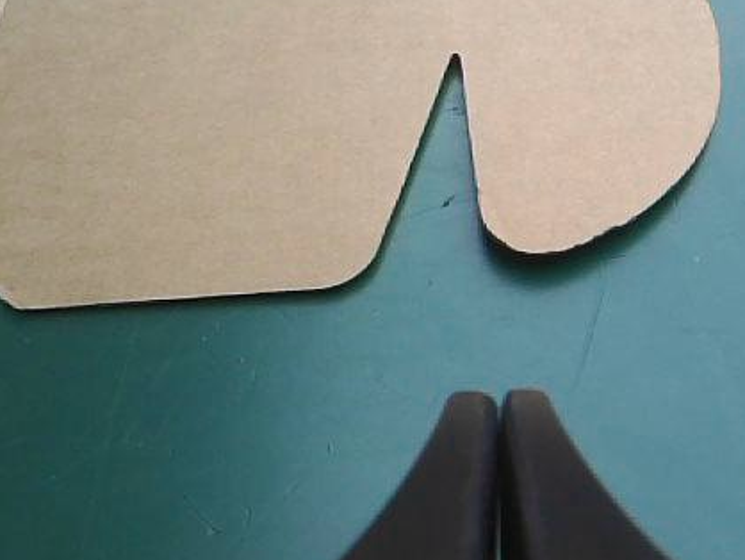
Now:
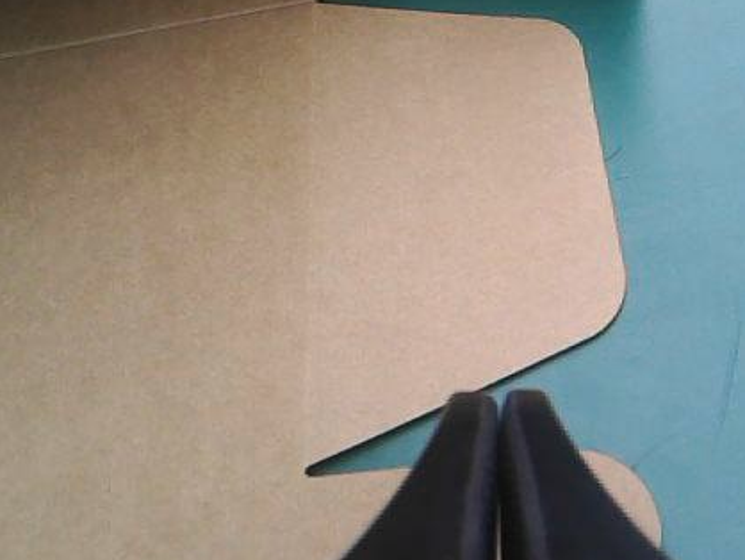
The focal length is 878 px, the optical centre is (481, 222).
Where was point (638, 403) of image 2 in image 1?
[507, 346]
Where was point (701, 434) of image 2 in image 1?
[561, 374]
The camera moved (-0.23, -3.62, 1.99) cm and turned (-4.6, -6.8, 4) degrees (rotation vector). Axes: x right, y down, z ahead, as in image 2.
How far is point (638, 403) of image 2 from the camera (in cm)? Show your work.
Same point in image 1: (507, 346)
Lens distortion: small
Corrected for the turn = (507, 346) rotated by (4.6, 6.8, -4) degrees = (618, 270)
Parallax in y = 270 - 403 = -133 px
Pixels from centre = 270 - 222 = 48 px
Depth = (focal length * move down - pixels from centre * move ahead) / parallax = (878 * (-3.62) - 48 * 1.99) / (-133) = (-3178.36 - 95.52) / (-133) = -3273.88 / (-133) = 24.6 cm
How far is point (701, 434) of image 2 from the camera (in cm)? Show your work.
Same point in image 1: (561, 374)
Lens distortion: small
Corrected for the turn = (561, 374) rotated by (4.6, 6.8, -4) degrees = (674, 295)
Parallax in y = 295 - 434 = -139 px
Pixels from centre = 295 - 222 = 73 px
Depth = (focal length * move down - pixels from centre * move ahead) / parallax = (878 * (-3.62) - 73 * 1.99) / (-139) = (-3178.36 - 145.27) / (-139) = -3323.63 / (-139) = 23.9 cm
